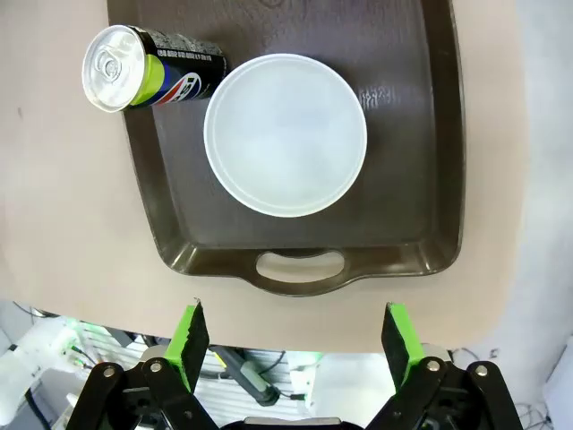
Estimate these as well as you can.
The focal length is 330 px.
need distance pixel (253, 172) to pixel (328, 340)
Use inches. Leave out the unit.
8.3

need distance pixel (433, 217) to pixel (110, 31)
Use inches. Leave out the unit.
10.9

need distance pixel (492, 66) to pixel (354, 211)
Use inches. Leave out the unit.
6.8

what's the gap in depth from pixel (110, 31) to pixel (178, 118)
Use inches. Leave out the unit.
5.4

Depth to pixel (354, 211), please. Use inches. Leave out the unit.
10.9

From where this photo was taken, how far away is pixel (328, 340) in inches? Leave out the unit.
13.8

